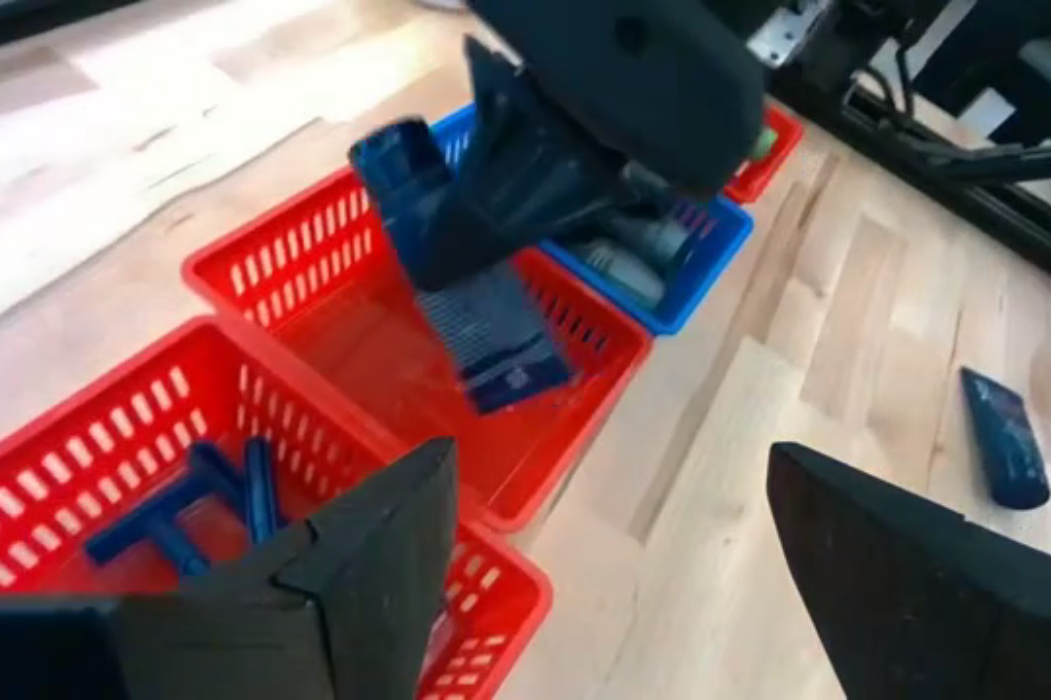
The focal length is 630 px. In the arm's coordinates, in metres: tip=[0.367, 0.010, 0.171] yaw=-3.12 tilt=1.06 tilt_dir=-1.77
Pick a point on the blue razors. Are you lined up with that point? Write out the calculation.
Blue razors: at (168, 506)
Going straight down, the gripper lands at: (425, 666)
Gap right in the image: about -0.098 m
Gap up in the image: about 0.042 m
Image right, in the arm's axes = (cos(yaw), sin(yaw)) = (cos(-3.12), sin(-3.12)) = (-1.000, -0.022)
Image up, in the arm's axes = (-sin(yaw), cos(yaw)) = (0.022, -1.000)
Move = gap right * image right + gap up * image up = -0.098 * (-1.000, -0.022) + 0.042 * (0.022, -1.000) = (0.099, -0.040) m
Goal = tip + move = (0.367, 0.010) + (0.099, -0.040) = (0.466, -0.030) m
Length of the move = sqrt(0.099^2 + (-0.040)^2) = 0.107 m
Lined up (within 0.02 m)? 0.107 >= 0.02, so no
